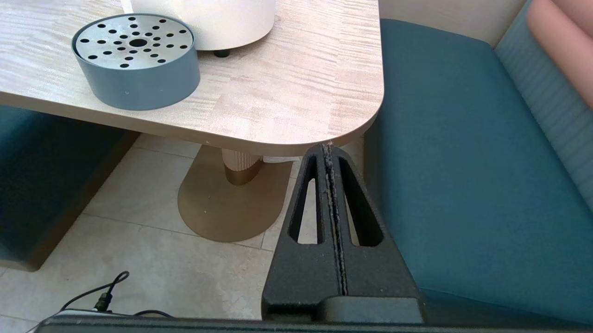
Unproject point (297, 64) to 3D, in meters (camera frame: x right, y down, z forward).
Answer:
(0.002, -0.146, 0.419)

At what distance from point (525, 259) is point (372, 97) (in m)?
0.528

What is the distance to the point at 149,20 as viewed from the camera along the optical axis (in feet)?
1.158

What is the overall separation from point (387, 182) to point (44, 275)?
1048 millimetres

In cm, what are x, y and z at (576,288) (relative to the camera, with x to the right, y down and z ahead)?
(56.1, 24.1, 59.1)

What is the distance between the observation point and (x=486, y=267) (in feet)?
1.961

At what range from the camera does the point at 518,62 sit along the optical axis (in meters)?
1.142

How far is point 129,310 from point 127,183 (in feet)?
1.540

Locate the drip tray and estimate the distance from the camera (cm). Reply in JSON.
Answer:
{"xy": [135, 58], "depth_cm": 30.4}

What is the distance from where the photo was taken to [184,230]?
1.040 meters

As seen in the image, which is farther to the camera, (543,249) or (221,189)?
(221,189)

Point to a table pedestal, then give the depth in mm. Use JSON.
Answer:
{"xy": [232, 194], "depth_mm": 1157}

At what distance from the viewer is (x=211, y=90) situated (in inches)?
14.16

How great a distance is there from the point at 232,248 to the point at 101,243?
42.7cm

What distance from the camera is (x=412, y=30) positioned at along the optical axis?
125.5 cm

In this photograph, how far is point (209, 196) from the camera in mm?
1140

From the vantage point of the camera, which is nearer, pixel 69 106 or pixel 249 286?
pixel 69 106

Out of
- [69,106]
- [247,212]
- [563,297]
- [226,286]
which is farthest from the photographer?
[247,212]

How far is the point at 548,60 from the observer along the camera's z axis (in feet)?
3.266
